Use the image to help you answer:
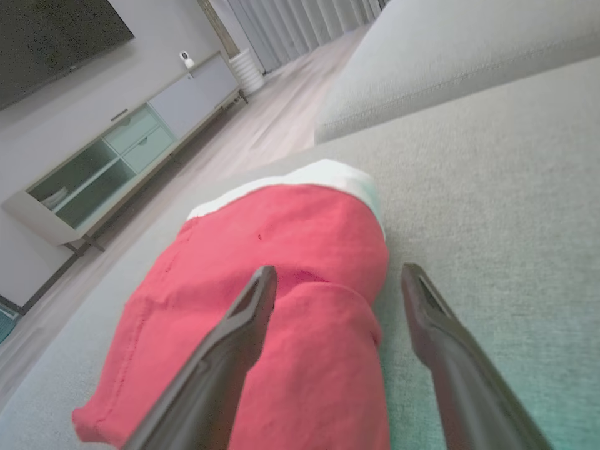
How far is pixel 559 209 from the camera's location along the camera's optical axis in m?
0.140

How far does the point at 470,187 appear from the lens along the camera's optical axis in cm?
18.4

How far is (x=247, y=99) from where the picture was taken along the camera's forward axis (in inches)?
129.91

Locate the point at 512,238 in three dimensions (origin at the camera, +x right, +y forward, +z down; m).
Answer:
(0.106, 0.143, 0.006)

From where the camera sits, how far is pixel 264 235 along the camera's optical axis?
0.149 metres

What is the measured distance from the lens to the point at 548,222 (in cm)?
13.8

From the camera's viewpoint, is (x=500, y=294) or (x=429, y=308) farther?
(x=500, y=294)

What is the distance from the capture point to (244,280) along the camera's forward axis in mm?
142

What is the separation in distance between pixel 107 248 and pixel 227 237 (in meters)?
2.087

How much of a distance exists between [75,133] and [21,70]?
0.419 metres

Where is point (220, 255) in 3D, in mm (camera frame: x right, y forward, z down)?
(-40, 162, 16)

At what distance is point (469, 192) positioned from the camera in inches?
7.15

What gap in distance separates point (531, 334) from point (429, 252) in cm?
6.6

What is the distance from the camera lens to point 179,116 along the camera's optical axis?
2.487 m

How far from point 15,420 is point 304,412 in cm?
39.2

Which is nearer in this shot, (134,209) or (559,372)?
(559,372)

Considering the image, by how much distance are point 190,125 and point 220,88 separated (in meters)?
0.545

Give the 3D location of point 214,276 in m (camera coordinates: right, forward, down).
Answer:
(-0.041, 0.153, 0.025)

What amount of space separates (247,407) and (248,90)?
3.570 meters

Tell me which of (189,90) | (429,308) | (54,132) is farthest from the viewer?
(189,90)

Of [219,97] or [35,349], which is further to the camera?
[219,97]

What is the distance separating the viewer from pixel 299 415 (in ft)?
0.332

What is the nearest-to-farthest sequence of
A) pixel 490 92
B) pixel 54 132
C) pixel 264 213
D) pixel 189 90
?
pixel 264 213
pixel 490 92
pixel 54 132
pixel 189 90
